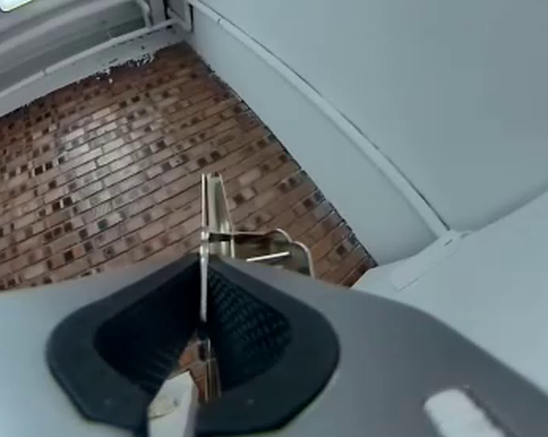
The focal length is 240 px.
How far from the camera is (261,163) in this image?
3.569 ft

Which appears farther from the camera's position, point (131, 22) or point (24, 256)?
point (131, 22)

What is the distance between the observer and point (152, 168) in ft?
3.130

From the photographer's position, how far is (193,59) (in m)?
1.187

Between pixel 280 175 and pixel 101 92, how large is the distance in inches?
43.94

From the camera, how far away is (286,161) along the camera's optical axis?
1119 mm

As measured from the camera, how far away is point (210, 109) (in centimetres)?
110.8

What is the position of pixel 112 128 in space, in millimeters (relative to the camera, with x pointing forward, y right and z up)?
(946, -799, 414)

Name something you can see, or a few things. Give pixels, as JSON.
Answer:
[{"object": "panel", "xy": [206, 224]}]

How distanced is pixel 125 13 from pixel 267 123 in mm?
1418

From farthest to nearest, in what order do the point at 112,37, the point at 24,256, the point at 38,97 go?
the point at 112,37
the point at 38,97
the point at 24,256

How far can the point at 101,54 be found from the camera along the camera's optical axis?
1.023 m

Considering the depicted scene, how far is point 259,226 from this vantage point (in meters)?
1.011

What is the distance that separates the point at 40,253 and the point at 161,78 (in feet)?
3.718

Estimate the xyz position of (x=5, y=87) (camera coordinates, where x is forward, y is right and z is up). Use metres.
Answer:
(0.796, -1.843, 0.767)

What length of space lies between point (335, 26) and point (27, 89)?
5.536ft

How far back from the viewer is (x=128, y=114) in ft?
3.242

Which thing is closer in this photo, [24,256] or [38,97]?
[24,256]
